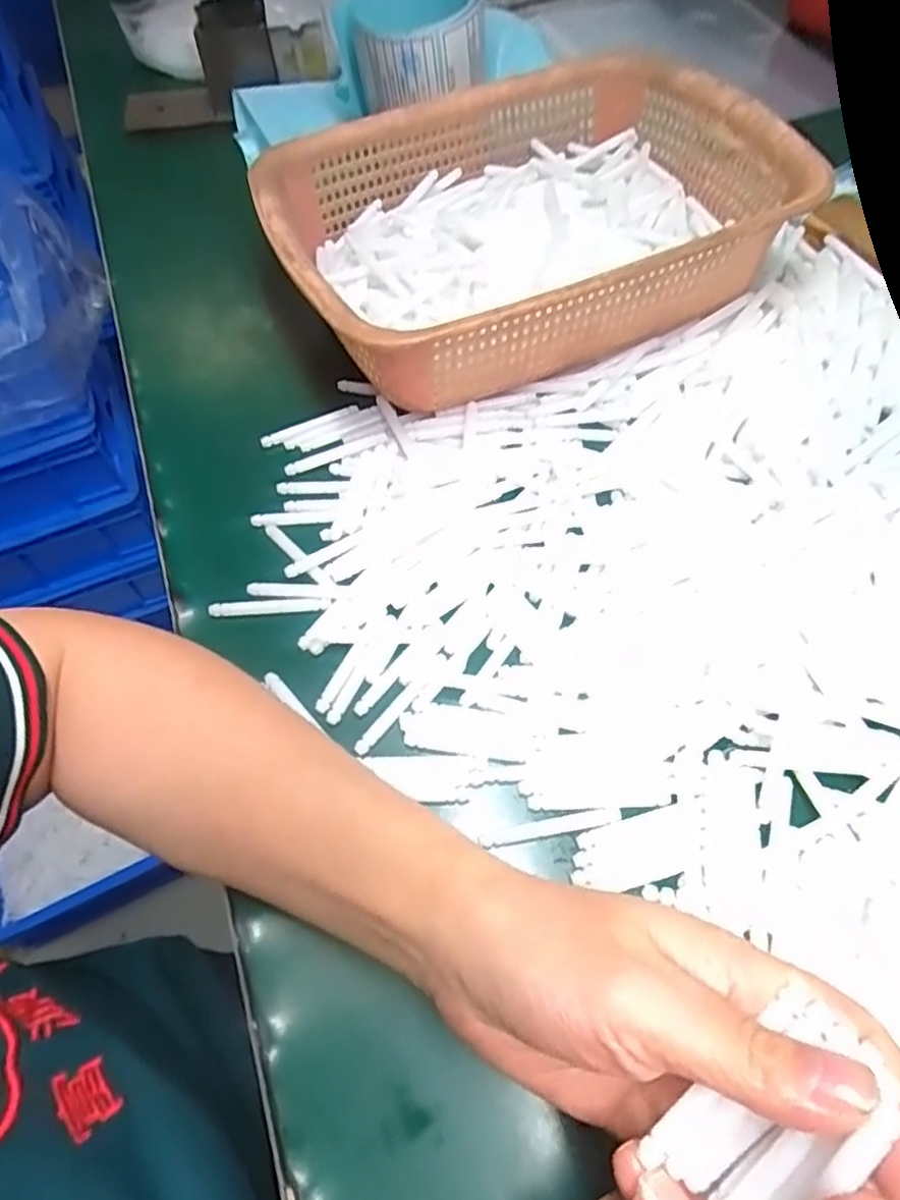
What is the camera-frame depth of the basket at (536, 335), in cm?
41.6
